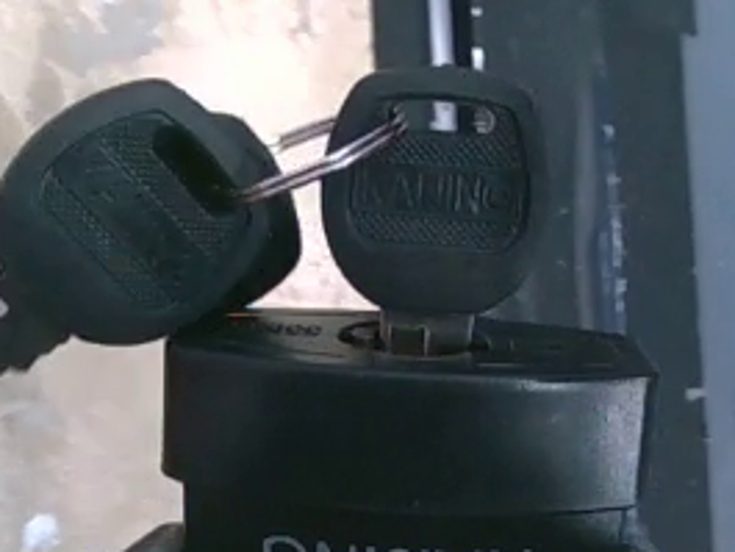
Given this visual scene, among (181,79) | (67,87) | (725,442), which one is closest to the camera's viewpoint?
(67,87)

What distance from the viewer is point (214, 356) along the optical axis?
12.4 centimetres

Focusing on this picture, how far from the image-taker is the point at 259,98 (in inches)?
12.15

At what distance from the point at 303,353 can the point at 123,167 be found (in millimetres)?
35

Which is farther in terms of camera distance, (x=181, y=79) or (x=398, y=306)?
(x=181, y=79)

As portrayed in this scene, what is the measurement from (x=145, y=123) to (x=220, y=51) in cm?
17.2

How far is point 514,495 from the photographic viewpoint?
0.118 metres

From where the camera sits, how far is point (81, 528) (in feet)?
0.847

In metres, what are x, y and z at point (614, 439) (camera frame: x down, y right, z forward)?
(0.019, 0.028, 0.121)

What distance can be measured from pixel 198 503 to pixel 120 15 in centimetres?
19.0

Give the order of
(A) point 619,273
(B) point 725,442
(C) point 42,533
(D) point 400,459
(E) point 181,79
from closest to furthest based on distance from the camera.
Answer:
1. (D) point 400,459
2. (C) point 42,533
3. (E) point 181,79
4. (A) point 619,273
5. (B) point 725,442

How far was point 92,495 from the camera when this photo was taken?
0.856 ft

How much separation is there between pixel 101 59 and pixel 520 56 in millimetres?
151

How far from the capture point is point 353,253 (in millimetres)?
122

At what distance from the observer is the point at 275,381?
0.119m

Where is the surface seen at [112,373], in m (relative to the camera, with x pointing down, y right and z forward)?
(0.024, -0.062, 0.269)

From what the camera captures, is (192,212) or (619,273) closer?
(192,212)

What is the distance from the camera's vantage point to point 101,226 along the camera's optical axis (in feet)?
0.447

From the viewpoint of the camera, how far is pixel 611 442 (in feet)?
0.395

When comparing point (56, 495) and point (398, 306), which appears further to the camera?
point (56, 495)

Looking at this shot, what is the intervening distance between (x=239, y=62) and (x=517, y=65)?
108mm

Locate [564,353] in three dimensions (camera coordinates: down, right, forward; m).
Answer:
(0.009, 0.024, 0.129)
